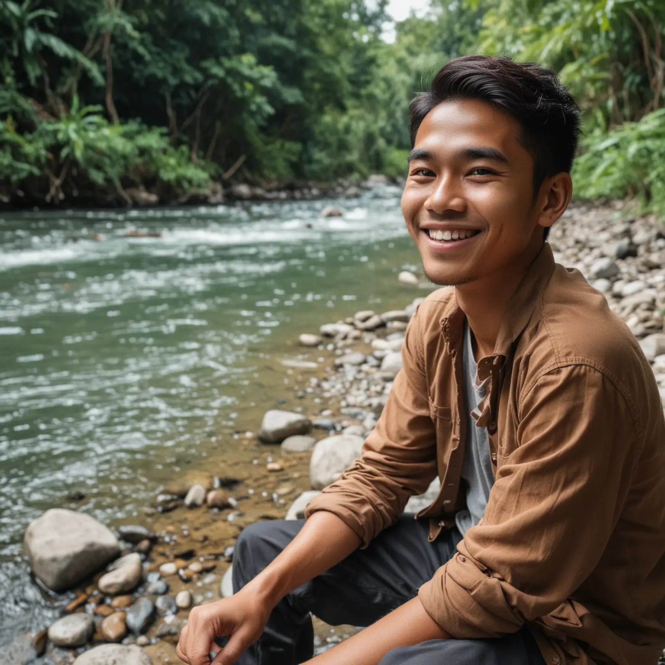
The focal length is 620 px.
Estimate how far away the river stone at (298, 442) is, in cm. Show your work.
Opposite edges: (281, 444), (315, 443)
Physical size ≈ 17.7 cm
Apparent size = √((315 − 281)² + (444 − 443)²) = 34 px
Depth = focal length × physical size / apparent size = 620 × 17.7 / 34 = 322.8 cm
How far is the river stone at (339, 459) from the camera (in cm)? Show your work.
Opposite edges: (312, 487), (362, 437)
Physical size ≈ 31.7 cm
Apparent size = √((362 − 312)² + (487 − 437)²) = 71 px
Depth = focal length × physical size / apparent size = 620 × 31.7 / 71 = 276.8 cm
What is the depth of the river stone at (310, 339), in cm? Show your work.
Opposite edges: (298, 339), (322, 341)
Physical size ≈ 19.8 cm
Apparent size = √((322 − 298)² + (341 − 339)²) = 24 px
Depth = focal length × physical size / apparent size = 620 × 19.8 / 24 = 511.5 cm
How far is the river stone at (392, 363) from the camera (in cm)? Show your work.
Opposite edges: (391, 351), (391, 377)
Physical size ≈ 17.4 cm
Apparent size = 377 − 351 = 26 px
Depth = focal length × physical size / apparent size = 620 × 17.4 / 26 = 414.9 cm
